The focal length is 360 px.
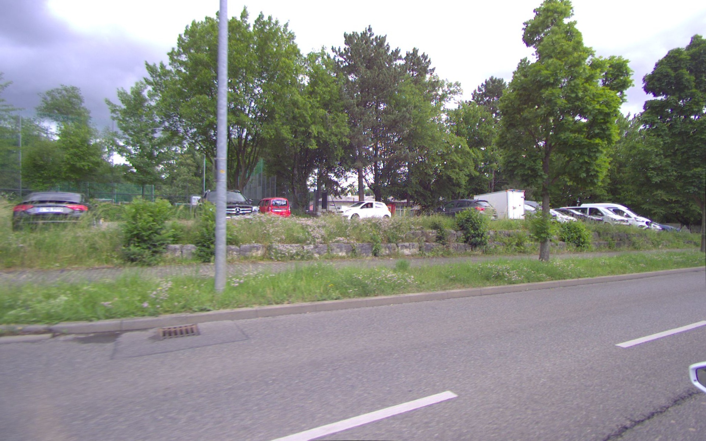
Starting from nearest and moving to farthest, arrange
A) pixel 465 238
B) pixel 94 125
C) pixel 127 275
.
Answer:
pixel 127 275 → pixel 465 238 → pixel 94 125

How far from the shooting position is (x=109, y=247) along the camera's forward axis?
9226 millimetres

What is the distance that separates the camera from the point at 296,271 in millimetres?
7752

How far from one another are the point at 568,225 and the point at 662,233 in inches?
519

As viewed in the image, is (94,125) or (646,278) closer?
(646,278)

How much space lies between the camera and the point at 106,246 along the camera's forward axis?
927 cm

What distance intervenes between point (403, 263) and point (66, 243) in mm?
8338

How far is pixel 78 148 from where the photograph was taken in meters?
21.8

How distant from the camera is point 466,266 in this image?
950 centimetres

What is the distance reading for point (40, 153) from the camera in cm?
2212

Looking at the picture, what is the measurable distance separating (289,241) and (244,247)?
55.6 inches

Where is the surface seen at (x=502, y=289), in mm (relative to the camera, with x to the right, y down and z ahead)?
(3338, 1462, 8255)

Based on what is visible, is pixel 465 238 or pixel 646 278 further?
pixel 465 238

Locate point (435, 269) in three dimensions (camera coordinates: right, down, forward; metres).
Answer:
(2.08, 1.18, 9.46)

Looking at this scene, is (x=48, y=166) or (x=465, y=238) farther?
(x=48, y=166)

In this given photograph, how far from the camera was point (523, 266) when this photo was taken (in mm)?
10047

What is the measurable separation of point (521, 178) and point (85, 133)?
2420cm

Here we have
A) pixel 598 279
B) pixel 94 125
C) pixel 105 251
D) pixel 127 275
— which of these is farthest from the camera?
pixel 94 125

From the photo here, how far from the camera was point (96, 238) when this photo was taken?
9.33m

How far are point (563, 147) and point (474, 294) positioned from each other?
699 cm

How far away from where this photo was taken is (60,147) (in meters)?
22.2

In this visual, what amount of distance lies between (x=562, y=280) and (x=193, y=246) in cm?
1005

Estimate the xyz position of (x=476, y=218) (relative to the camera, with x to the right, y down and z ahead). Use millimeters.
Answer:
(5160, -180, 15504)
